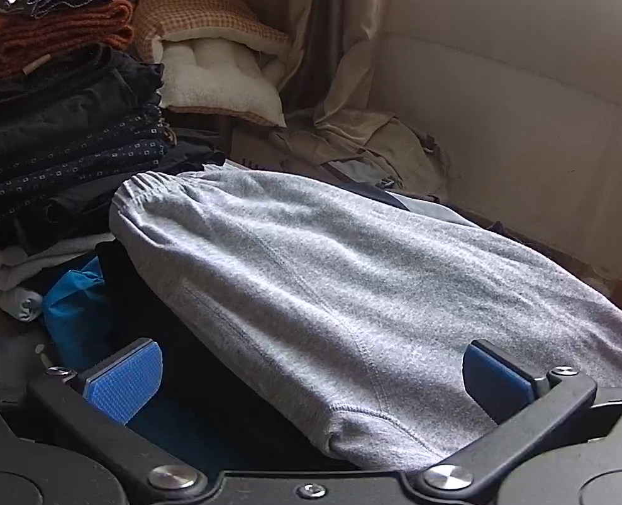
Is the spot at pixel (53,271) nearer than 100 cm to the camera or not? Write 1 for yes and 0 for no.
1
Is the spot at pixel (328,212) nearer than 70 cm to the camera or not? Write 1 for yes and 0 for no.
1
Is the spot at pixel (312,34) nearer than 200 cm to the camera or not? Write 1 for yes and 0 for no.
1
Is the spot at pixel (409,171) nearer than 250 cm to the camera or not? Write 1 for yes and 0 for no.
1
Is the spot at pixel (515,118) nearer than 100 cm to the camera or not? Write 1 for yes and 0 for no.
0
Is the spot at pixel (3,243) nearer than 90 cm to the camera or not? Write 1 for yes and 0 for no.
1
